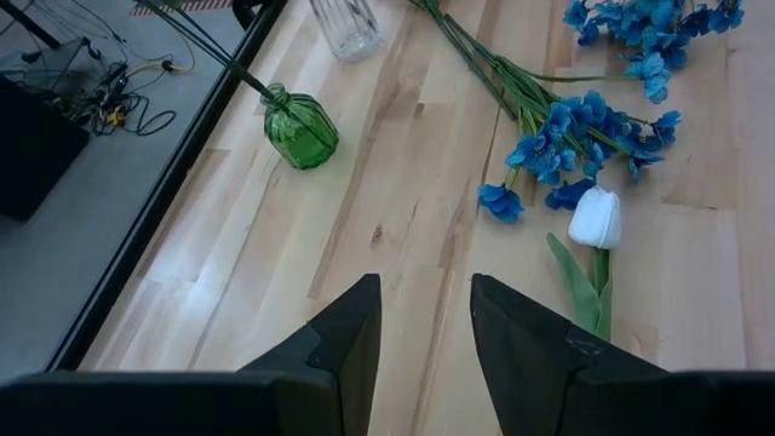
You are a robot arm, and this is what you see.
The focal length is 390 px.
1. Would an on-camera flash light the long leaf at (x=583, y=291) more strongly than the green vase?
Yes.
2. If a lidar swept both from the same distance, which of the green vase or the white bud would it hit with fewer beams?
The white bud.
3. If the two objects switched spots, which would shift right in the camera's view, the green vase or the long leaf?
The green vase.
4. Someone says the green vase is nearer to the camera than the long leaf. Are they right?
No.
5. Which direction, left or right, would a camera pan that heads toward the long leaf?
Right.
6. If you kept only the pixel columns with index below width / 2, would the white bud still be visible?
No.
